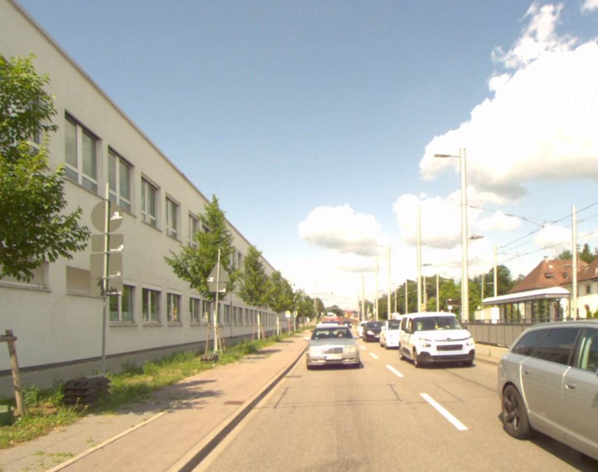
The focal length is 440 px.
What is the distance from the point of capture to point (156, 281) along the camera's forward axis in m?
21.9

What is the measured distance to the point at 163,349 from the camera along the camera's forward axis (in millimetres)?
21928

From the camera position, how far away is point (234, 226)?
1567 inches

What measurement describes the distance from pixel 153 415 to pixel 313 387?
456 centimetres

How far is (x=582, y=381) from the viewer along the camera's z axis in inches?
136

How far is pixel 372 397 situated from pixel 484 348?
27.1 ft

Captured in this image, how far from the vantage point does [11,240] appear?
5845mm

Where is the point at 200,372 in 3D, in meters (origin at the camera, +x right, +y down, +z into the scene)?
(-2.87, 4.05, 12.80)

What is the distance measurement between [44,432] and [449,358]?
10499 mm

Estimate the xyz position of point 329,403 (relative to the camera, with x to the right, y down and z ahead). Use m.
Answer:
(0.63, 3.34, 8.37)

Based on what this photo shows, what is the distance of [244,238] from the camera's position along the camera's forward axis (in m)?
44.8

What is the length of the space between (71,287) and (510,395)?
13972 millimetres

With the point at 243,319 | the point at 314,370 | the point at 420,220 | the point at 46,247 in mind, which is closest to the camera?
the point at 46,247

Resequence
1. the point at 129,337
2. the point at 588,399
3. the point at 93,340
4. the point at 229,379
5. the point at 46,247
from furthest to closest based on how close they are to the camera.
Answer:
the point at 129,337
the point at 93,340
the point at 229,379
the point at 46,247
the point at 588,399

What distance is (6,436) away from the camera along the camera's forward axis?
574 cm

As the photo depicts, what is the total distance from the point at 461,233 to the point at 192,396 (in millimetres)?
14353

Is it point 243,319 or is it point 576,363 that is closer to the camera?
point 576,363

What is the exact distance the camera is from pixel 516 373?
5.04 metres

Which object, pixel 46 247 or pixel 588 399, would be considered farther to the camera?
pixel 46 247

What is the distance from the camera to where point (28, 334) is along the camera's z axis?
12.5 m

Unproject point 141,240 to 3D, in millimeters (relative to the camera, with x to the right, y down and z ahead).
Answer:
(-6860, 318, 20646)

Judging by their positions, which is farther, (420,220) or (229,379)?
(420,220)

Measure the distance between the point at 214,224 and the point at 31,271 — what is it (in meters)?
12.4
